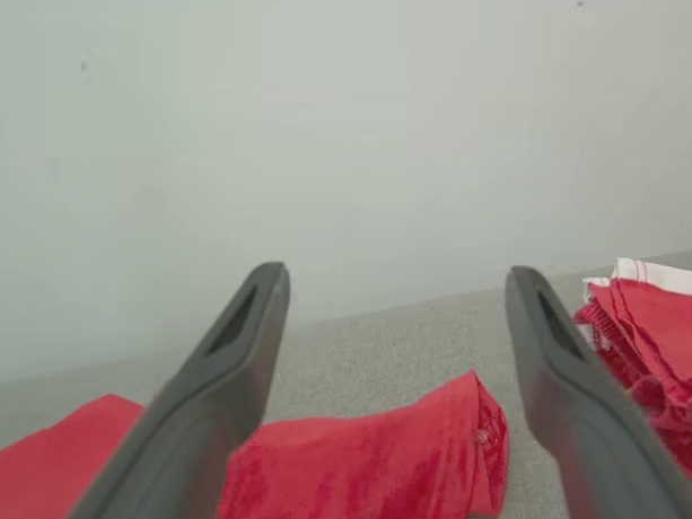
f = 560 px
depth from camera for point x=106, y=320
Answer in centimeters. about 77.4 cm
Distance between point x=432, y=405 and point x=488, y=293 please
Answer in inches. about 7.5 in
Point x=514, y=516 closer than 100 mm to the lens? no
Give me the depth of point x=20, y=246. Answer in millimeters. about 733 mm
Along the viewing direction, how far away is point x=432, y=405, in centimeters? about 27.7 cm
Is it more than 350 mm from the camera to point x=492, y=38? yes
